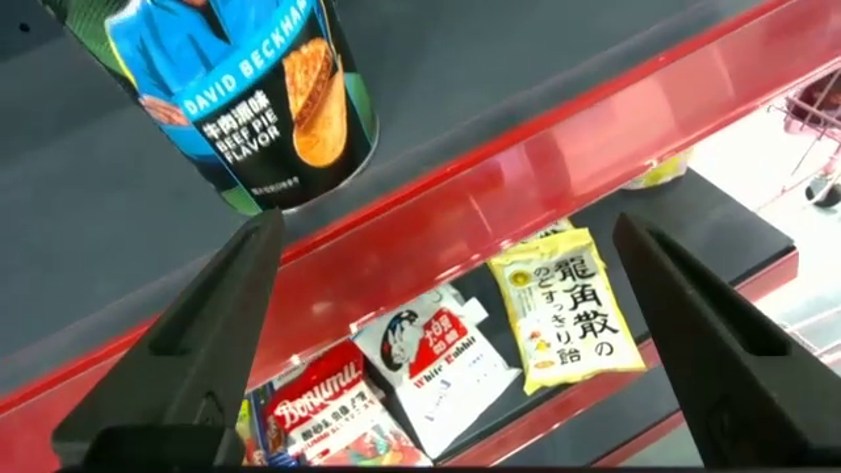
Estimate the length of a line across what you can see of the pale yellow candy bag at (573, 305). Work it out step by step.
True span ≈ 12.8 cm
Edge pixels: (510, 325), (613, 294)
Span in the image = √((613 - 510)² + (325 - 294)²) = 108 px
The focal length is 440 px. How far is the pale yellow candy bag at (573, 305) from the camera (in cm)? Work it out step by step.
Depth = focal length · true span / span in the image = 440 · 12.8 / 108 = 52.1 cm
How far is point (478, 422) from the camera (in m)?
0.491
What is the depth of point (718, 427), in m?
0.084
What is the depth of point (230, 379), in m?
0.090
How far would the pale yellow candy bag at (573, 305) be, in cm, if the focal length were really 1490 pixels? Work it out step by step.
Depth = focal length · true span / span in the image = 1490 · 12.8 / 108 = 176.6 cm
